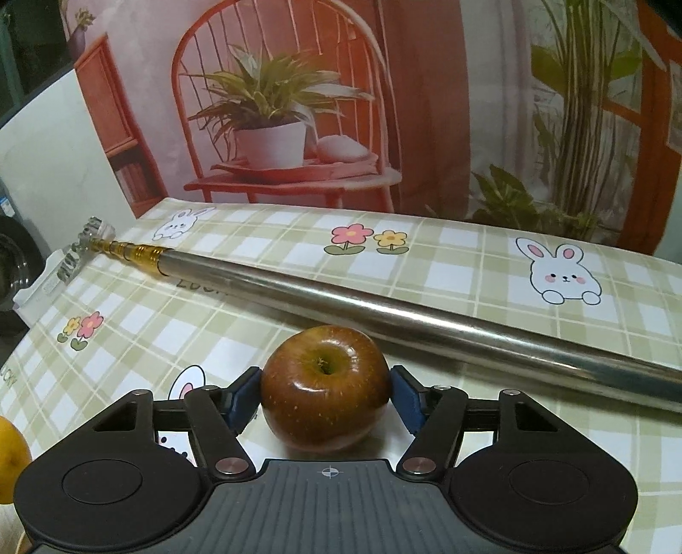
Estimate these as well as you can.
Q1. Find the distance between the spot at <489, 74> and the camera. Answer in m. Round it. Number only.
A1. 0.31

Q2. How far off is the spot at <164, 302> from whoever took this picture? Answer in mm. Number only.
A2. 282

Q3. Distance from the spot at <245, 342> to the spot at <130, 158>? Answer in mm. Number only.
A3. 681

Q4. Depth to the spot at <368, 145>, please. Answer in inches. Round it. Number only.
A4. 18

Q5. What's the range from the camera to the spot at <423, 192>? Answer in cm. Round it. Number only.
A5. 48

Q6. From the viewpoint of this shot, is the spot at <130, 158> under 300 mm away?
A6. no

